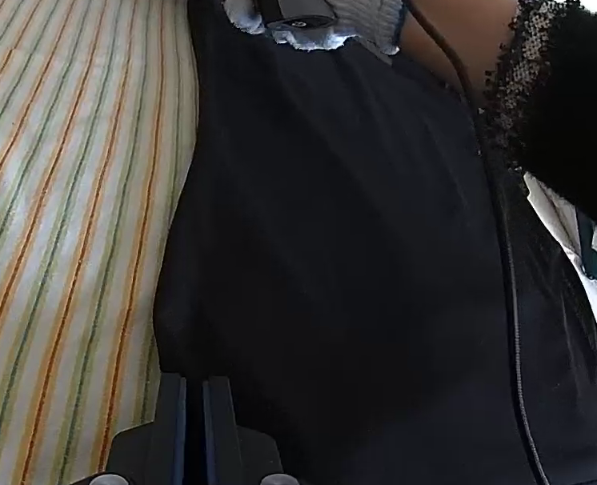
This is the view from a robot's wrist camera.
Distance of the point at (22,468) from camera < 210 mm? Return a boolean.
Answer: True
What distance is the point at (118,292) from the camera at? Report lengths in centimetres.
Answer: About 13.9 cm from the camera.
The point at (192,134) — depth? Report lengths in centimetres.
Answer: About 21.0 cm.
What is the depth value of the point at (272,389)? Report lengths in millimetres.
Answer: Estimated at 144 mm.
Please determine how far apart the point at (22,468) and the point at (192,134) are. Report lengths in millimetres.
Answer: The distance is about 155 mm.
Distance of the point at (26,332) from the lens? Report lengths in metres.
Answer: Close to 0.115 m.
